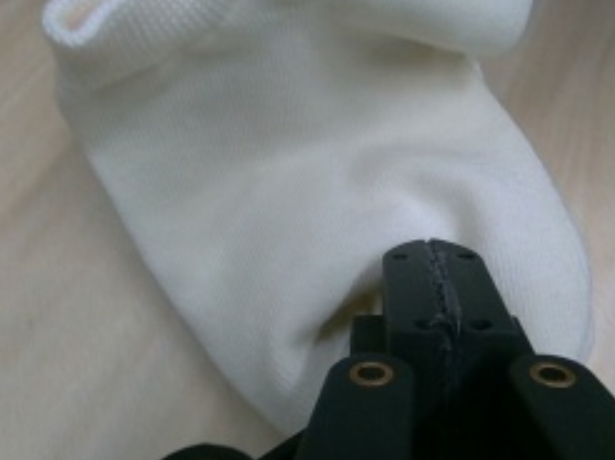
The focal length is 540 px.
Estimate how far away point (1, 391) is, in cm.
10.1
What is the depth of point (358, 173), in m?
0.101
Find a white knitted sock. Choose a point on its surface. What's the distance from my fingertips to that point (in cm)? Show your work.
Where the fingertips would meet: pixel (429, 281), depth ≈ 11.2 cm
White knitted sock: pixel (301, 138), depth ≈ 10.0 cm
Forward = object depth − fingertip depth = 10.0 − 11.2 = -1.2 cm
Right of the fingertips ≈ -2.5 cm
Down from the fingertips ≈ -2.7 cm
Straight-line distance = √(forward² + right² + down²) = √((-1.2)² + (-2.5)² + (-2.7)²) = 3.9 cm
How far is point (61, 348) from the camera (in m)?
0.105
